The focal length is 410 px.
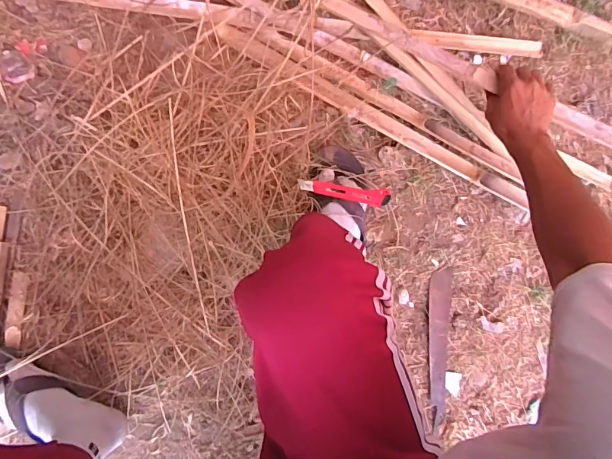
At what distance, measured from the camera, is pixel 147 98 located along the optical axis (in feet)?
2.24

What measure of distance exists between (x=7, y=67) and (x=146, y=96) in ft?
0.87

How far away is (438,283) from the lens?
0.84 meters

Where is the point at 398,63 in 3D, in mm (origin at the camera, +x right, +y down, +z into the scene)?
(180, -324, 809)

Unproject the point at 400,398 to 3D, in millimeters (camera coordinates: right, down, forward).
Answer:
(88, 156, 380)

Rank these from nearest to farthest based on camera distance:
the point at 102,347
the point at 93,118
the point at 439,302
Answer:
the point at 93,118 → the point at 102,347 → the point at 439,302

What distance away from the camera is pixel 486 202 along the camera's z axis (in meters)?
0.85

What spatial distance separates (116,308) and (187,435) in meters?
0.27

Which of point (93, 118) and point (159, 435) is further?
point (159, 435)

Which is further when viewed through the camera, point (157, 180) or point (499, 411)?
point (499, 411)

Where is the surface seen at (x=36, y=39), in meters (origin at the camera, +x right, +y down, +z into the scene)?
(-0.475, -0.335, 0.740)

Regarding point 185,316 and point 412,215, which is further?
point 412,215

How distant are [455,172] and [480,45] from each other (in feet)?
0.88

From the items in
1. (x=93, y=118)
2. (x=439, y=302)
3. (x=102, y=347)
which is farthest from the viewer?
(x=439, y=302)

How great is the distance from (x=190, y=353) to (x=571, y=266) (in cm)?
60.1

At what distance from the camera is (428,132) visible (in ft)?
2.60

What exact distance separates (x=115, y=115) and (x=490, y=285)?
77.4 cm

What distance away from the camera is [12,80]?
72.6 cm

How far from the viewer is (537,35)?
85.4 cm

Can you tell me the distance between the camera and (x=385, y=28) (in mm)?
686

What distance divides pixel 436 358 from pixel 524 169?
43.8cm

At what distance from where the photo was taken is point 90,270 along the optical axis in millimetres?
716

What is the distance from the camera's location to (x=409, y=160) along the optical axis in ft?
2.66
